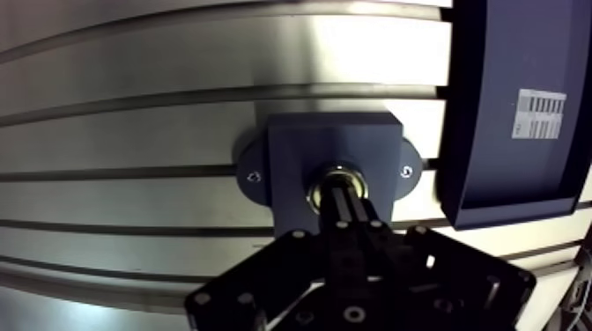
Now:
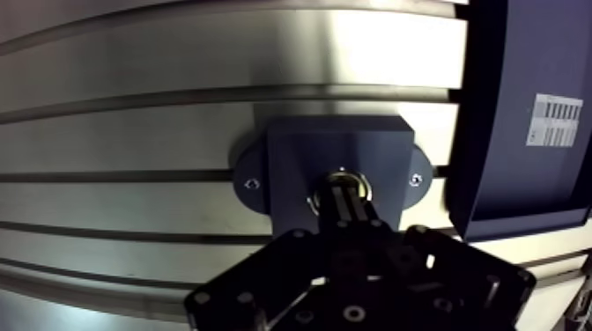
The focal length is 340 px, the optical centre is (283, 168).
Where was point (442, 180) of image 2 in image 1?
[433, 173]
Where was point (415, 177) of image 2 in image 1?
[406, 169]
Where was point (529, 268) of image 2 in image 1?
[519, 260]
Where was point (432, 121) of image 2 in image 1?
[421, 116]
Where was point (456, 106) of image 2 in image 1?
[444, 102]
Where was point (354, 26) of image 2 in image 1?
[346, 30]
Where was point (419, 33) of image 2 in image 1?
[407, 35]
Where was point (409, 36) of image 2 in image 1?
[397, 38]
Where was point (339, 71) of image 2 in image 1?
[333, 72]
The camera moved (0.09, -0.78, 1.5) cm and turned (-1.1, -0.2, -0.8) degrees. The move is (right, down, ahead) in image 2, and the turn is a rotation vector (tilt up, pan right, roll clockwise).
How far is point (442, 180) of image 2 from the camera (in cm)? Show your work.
Same point in image 1: (433, 173)
Lens distortion: too large to triangulate
Depth by eye ~ 20.3 cm
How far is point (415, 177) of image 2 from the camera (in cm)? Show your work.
Same point in image 1: (406, 169)
Lens distortion: too large to triangulate
Depth by eye ~ 19.2 cm
